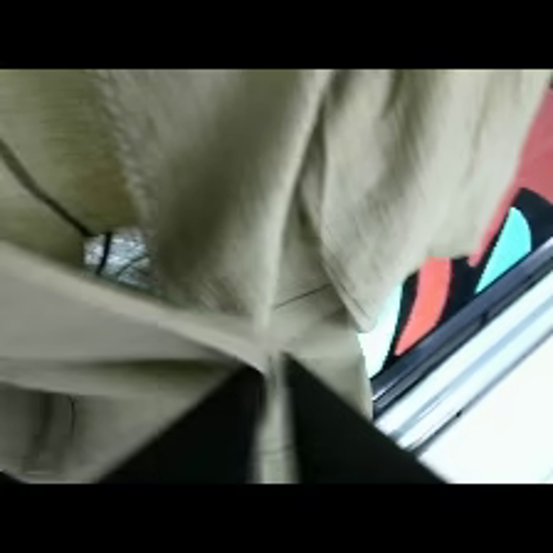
Estimate how far from the lens the point at [413, 430] is.
around 44.9 cm

